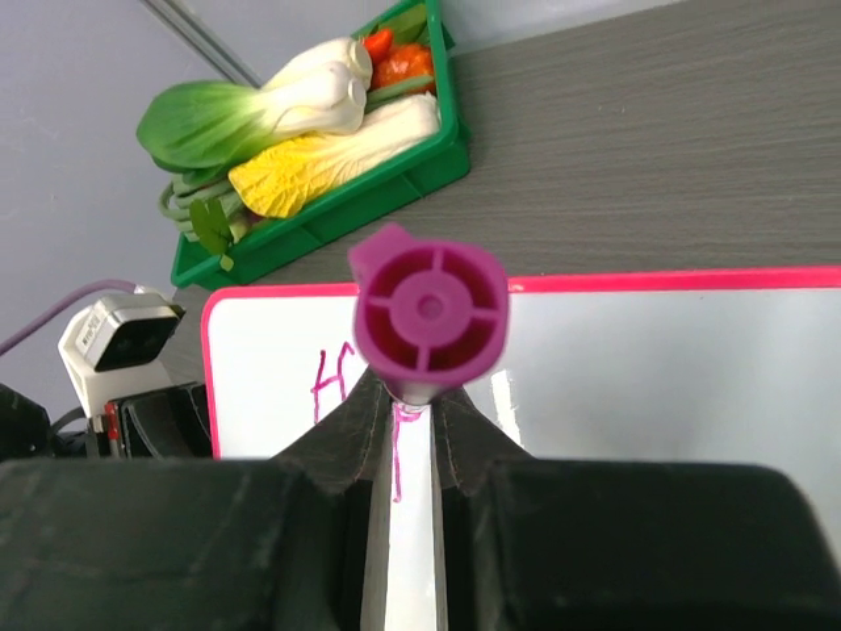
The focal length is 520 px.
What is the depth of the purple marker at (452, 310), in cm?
5.1
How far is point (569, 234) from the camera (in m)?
0.392
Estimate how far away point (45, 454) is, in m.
0.303
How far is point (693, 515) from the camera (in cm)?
3.3
